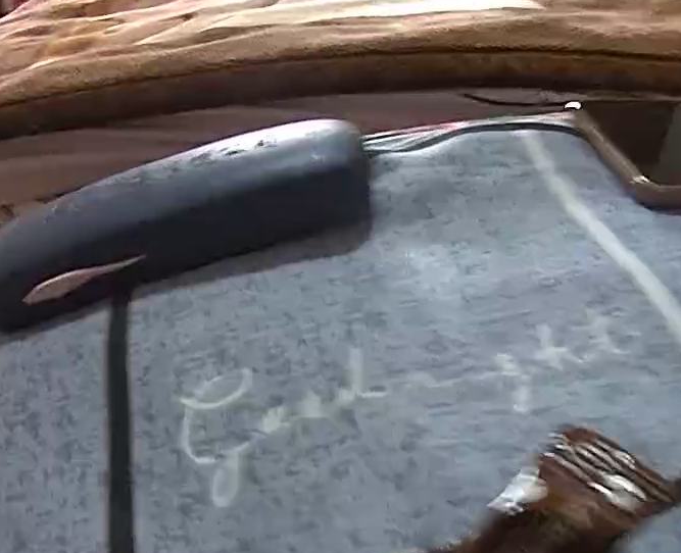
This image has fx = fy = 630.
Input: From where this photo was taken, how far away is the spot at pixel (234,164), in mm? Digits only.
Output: 207
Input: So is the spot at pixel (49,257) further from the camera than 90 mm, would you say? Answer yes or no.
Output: Yes.
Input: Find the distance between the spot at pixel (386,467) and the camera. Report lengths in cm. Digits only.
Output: 13.2
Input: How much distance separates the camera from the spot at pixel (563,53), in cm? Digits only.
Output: 53.2
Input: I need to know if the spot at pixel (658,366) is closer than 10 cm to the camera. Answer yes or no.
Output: No.
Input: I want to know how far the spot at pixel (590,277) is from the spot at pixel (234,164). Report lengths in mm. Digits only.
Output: 118
